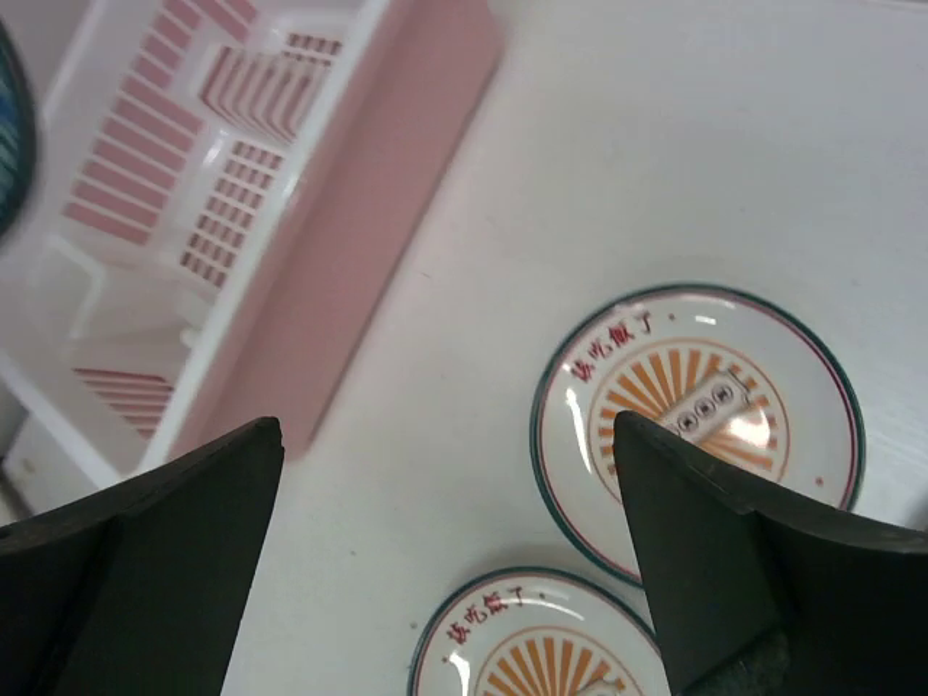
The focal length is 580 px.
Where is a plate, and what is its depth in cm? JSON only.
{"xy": [711, 361], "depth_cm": 33.9}
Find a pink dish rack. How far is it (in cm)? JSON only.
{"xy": [247, 155], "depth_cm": 55.0}
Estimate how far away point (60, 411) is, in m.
0.370
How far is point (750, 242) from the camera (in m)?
0.345
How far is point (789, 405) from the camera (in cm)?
31.6
